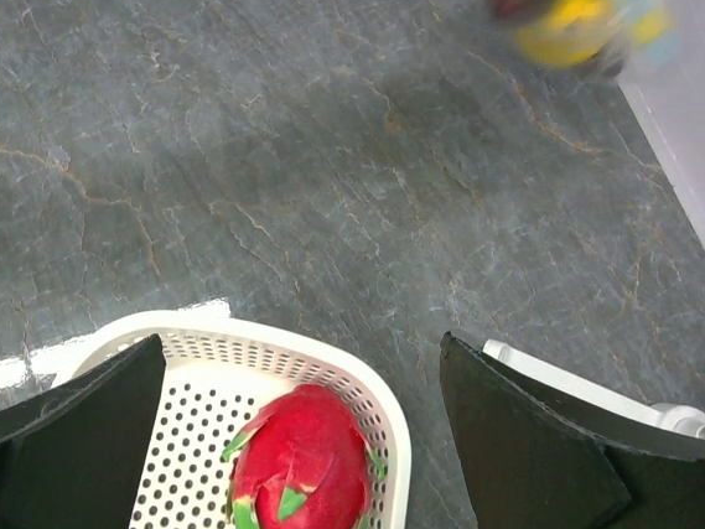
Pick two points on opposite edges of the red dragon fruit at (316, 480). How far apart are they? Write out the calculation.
Physical size ≈ 9.0 cm
Edges: (230, 487), (368, 477)
Size in pixels = √((368 − 230)² + (487 − 477)²) = 138 px
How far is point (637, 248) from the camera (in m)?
0.472
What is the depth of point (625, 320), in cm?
45.1
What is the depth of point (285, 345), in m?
0.330
